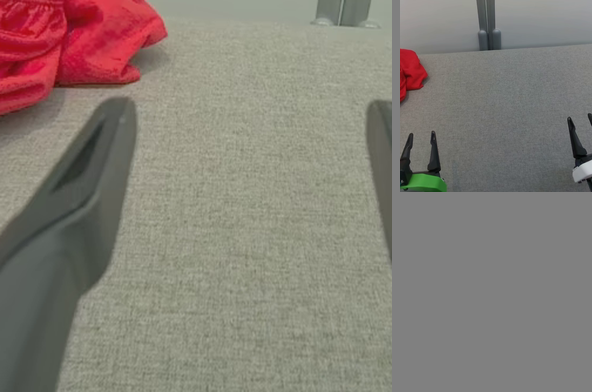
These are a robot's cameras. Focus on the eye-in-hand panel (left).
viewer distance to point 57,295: 0.077 m
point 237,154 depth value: 0.307 m
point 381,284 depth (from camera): 0.246 m
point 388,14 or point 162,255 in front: point 162,255
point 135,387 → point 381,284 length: 0.107 m
